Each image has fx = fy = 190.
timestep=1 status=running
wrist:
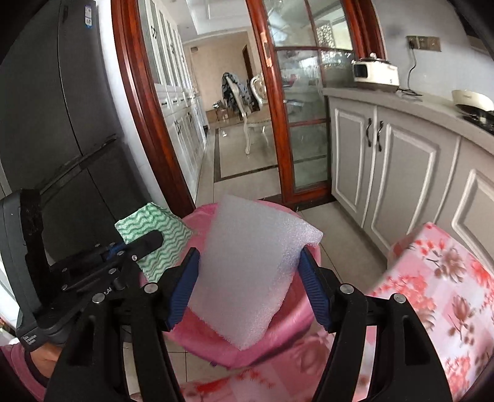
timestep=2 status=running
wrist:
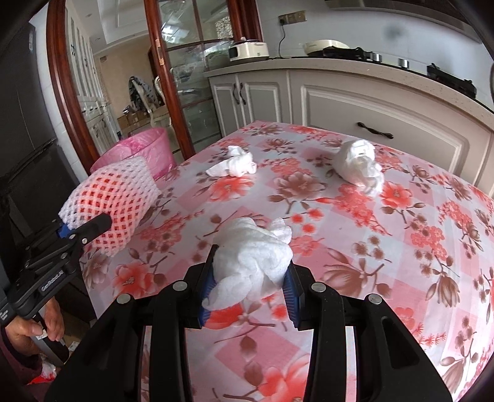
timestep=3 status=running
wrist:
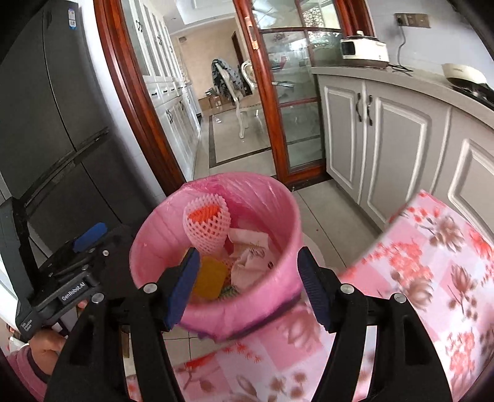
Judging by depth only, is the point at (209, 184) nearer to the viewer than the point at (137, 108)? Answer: Yes
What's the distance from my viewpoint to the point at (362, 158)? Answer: 76.1 cm
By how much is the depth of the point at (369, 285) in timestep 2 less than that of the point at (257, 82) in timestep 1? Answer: 267.9 cm
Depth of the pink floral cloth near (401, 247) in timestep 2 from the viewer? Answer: 17.7 cm
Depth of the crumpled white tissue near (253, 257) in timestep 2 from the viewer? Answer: 9.1 cm
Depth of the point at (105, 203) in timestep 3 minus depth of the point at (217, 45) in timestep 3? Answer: -322.2 cm
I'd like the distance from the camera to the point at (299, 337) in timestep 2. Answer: 13.8 cm
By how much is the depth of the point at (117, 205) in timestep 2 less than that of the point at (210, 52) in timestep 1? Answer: 375.0 cm
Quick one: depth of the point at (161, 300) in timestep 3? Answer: 7.1 cm
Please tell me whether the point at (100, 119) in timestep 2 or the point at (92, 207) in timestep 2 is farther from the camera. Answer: The point at (100, 119) in timestep 2
